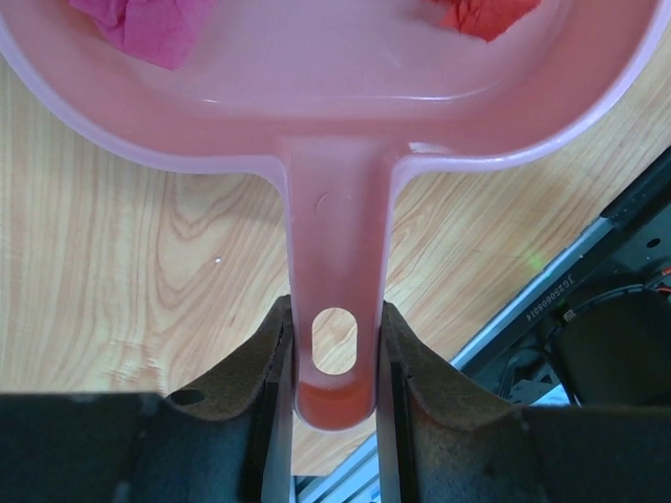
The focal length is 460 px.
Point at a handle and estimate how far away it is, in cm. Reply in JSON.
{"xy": [340, 194], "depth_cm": 10.7}
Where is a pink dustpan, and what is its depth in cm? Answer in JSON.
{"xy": [330, 96], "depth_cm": 12.6}
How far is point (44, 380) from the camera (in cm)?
22.7
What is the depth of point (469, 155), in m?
0.103
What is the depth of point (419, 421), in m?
0.068
